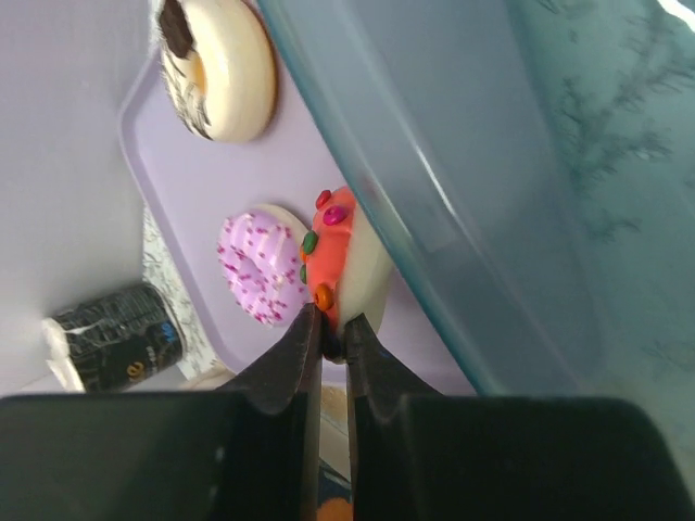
### Depth reading at the purple doughnut @ (262, 266) in meters? Reply in plain English.
I'd estimate 0.211m.

### The lavender tray @ (197, 185) further away than the red-frosted doughnut @ (345, 262)? Write 1 for yes and 0 for no.
1

### Compare the depth of the point at (126, 174) and the point at (190, 92); which is closer to the camera? Reply in plain English.
Should be the point at (190, 92).

### Depth-wise, the point at (239, 27) or the point at (38, 410): which comes first? Reply in plain English.
The point at (38, 410) is nearer.

### Let me know the depth of the point at (156, 53). Give it in meters. Reply in plain English.
About 0.261m from the camera.

